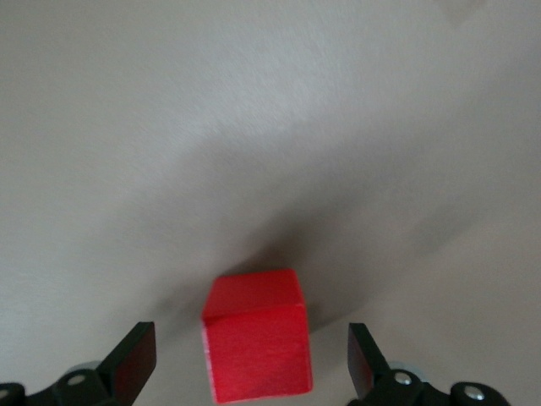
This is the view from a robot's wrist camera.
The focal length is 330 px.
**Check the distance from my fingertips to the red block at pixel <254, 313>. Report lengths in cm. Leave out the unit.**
2

